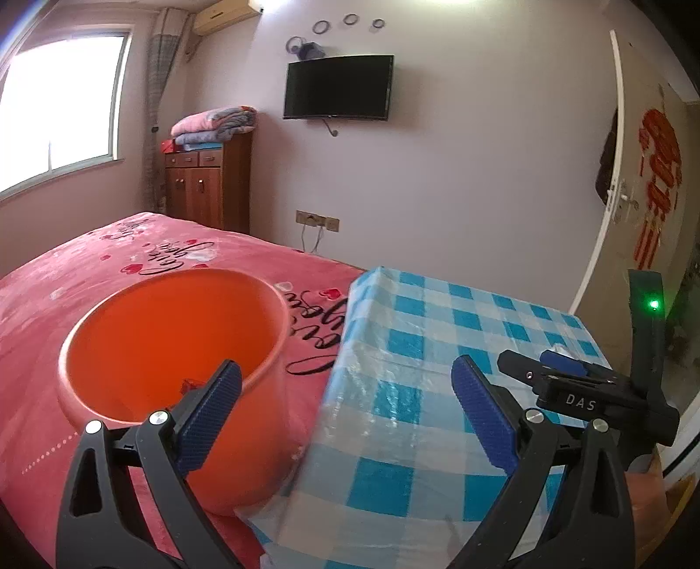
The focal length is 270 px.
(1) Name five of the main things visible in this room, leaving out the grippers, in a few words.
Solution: Bucket, television, wooden cabinet, window, door
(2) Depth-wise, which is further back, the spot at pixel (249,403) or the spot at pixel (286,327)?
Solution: the spot at pixel (286,327)
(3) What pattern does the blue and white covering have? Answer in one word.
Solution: Checkered
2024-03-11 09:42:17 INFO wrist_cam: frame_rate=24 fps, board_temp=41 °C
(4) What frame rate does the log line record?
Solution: The log line records a frame rate of 24 fps.
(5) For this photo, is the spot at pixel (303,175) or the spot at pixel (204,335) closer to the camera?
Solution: the spot at pixel (204,335)
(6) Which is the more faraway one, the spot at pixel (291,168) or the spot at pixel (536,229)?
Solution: the spot at pixel (291,168)
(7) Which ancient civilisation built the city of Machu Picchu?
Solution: Machu Picchu was built by the Inca civilisation.
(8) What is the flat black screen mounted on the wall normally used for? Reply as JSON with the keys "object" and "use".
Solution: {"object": "television", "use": "watching video programmes"}
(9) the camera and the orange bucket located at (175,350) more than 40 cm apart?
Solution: no
